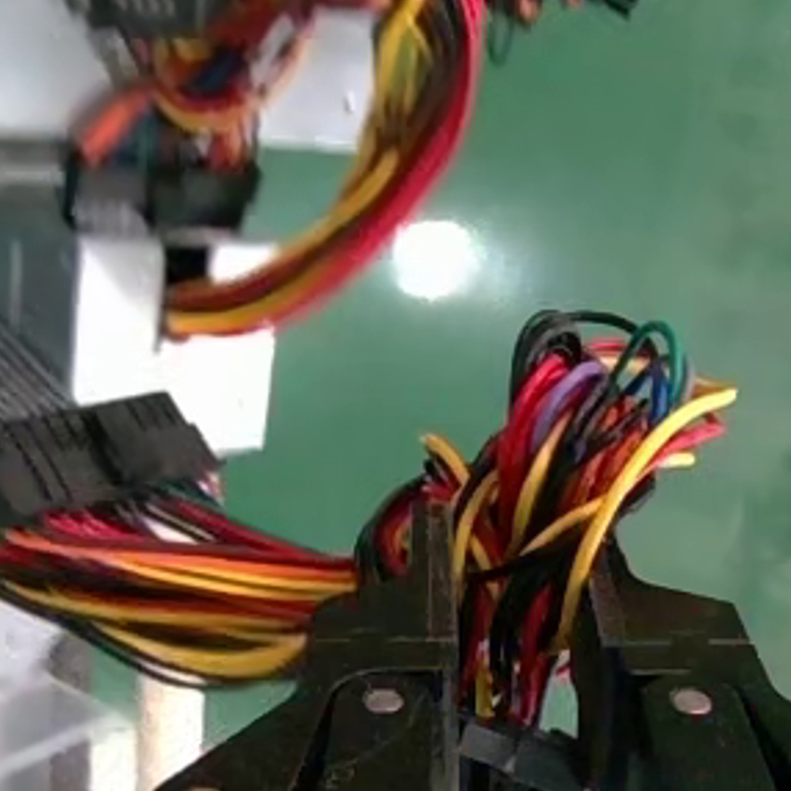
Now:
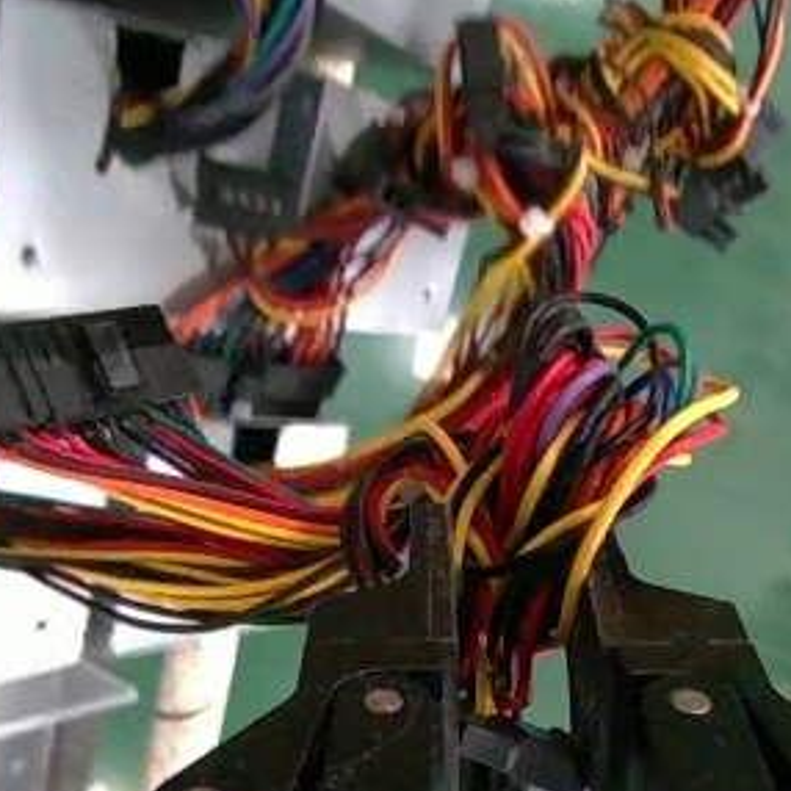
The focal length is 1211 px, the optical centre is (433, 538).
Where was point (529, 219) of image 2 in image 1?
out of view
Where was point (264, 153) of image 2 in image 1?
out of view
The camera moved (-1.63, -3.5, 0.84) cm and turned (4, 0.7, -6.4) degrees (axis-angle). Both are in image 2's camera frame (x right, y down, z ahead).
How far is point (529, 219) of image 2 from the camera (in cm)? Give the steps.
In image 1: out of view, so can't triangulate
Depth ≈ 25.2 cm
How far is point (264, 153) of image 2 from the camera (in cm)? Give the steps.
In image 1: out of view, so can't triangulate
Depth ≈ 30.2 cm
